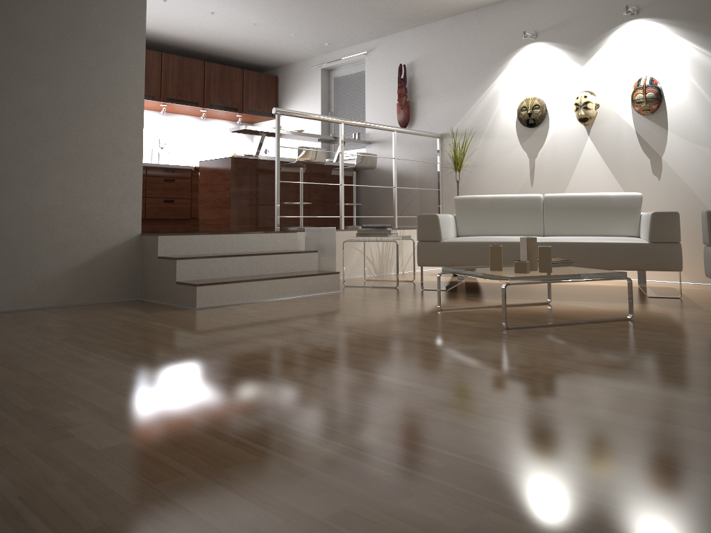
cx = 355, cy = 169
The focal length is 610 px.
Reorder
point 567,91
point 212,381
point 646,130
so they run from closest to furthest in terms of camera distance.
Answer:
point 212,381, point 646,130, point 567,91

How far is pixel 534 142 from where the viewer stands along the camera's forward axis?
600 centimetres

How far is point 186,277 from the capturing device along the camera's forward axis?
393cm

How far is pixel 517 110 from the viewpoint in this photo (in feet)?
20.1

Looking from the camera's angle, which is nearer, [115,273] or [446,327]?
[446,327]

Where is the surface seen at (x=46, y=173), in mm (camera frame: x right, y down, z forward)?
(-1949, 29, 3839)

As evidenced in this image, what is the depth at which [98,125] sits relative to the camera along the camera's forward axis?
4.09 meters

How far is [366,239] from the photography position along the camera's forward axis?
16.1ft

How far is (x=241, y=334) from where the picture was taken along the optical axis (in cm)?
284

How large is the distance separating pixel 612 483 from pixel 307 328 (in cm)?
194

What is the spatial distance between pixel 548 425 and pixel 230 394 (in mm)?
928

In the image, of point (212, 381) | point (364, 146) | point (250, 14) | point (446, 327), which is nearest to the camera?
point (212, 381)

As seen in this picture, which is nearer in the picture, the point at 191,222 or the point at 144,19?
the point at 144,19

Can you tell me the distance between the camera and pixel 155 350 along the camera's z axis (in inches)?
99.1

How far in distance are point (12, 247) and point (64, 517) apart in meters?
3.02

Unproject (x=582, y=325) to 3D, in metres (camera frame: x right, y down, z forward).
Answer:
(1.13, 0.78, 3.03)

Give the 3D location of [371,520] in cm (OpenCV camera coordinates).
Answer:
(3, 62, 107)

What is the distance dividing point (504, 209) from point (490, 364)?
286 centimetres

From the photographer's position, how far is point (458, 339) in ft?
8.84

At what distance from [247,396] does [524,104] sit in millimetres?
4857

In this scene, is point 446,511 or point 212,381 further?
point 212,381

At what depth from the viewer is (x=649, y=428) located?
1534mm

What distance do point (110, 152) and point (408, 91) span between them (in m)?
3.91
